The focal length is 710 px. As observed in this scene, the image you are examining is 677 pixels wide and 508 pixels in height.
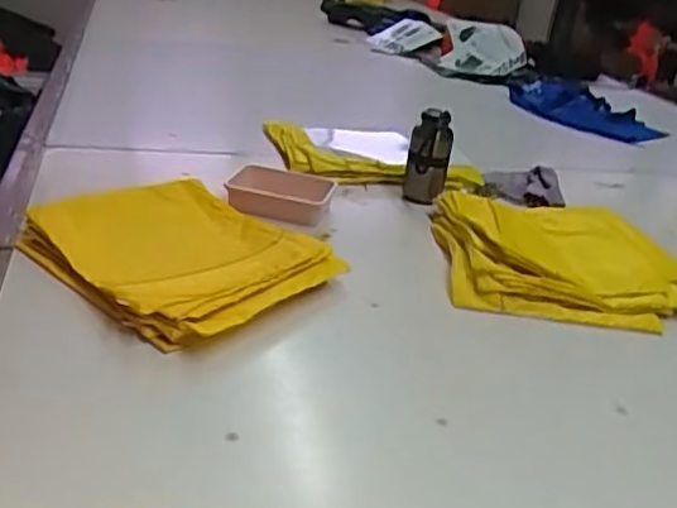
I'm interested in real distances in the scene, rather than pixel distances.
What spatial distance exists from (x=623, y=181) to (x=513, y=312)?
2.917 feet

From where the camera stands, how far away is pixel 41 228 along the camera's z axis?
937 millimetres

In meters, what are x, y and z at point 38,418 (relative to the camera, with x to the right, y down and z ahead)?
(-0.317, 0.174, 0.747)

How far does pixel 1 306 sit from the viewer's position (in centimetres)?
85.7

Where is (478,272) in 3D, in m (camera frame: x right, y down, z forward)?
(0.199, 0.026, 1.005)

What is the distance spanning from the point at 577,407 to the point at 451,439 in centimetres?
16.9

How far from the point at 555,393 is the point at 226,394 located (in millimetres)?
380

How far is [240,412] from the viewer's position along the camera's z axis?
701 mm

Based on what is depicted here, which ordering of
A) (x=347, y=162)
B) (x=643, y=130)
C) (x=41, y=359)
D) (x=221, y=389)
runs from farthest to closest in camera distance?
1. (x=643, y=130)
2. (x=347, y=162)
3. (x=41, y=359)
4. (x=221, y=389)

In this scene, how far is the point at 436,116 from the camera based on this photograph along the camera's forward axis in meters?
1.31

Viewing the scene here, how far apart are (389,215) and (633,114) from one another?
1496 millimetres

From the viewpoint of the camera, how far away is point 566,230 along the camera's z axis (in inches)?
49.33

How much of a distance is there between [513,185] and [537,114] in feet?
3.88

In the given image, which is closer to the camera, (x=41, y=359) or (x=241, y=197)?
(x=41, y=359)

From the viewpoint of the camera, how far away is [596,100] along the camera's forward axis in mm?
2519

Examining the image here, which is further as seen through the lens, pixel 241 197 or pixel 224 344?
pixel 241 197

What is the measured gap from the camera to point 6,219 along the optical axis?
992 mm

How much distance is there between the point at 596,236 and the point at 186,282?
722 millimetres

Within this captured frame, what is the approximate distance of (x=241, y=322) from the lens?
819mm

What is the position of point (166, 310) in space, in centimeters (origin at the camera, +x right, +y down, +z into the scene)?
(-19.4, 6.3, 79.5)

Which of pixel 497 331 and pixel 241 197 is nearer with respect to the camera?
pixel 497 331

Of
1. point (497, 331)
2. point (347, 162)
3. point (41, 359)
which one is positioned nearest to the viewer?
point (41, 359)

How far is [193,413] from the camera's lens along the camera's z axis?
710 millimetres
